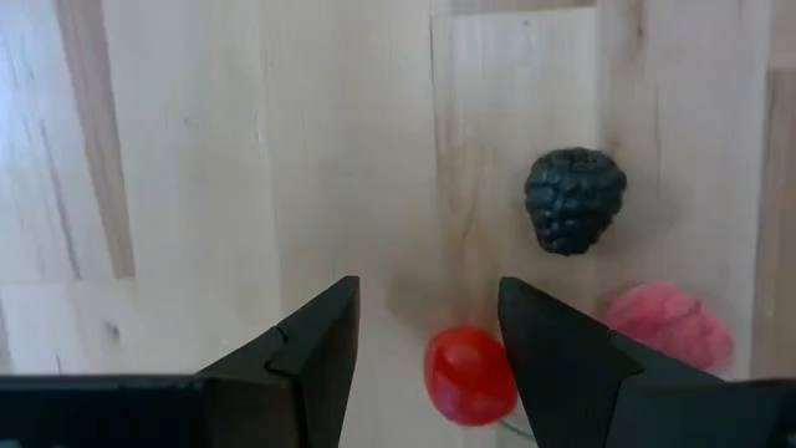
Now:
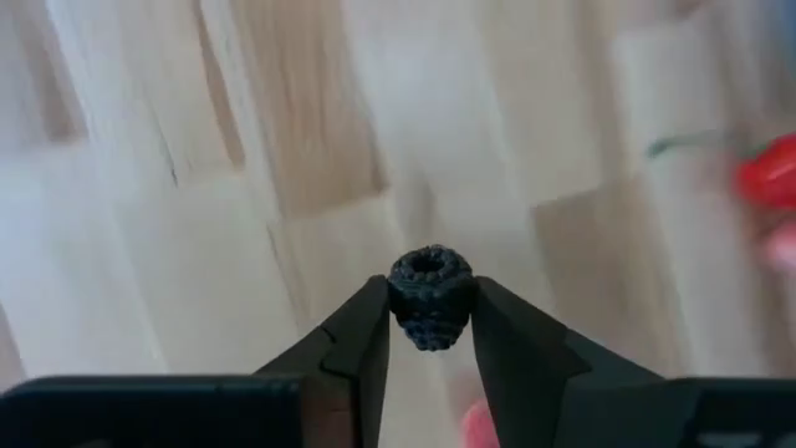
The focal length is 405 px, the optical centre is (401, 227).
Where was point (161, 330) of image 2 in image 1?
[282, 111]
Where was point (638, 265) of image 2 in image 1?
out of view
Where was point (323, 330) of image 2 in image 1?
on the gripper
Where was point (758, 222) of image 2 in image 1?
out of view
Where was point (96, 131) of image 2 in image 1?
out of view
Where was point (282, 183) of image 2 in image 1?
out of view
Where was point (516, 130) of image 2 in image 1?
out of view
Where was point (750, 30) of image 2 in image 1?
out of view
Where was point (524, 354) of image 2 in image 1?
on the gripper
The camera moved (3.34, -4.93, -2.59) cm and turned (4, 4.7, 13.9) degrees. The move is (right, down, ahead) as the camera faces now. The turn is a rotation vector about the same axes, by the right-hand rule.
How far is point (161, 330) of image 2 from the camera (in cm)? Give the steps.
In image 1: (282, 111)
Lens distortion: small
Corrected for the turn = (282, 111) rotated by (-4, -4.7, -13.9) degrees = (226, 174)
Disparity in y = 174 - 330 = -156 px
Pixels from centre = 174 - 227 = -53 px
Depth = (focal length * move down - pixels from centre * move ahead) / disparity = (405 * (-4.93) - (-53) * (-2.59)) / (-156) = (-1996.65 - 137.27) / (-156) = -2133.92 / (-156) = 13.7 cm
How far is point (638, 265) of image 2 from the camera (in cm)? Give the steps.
In image 1: out of view, so can't triangulate
Depth: about 14.5 cm
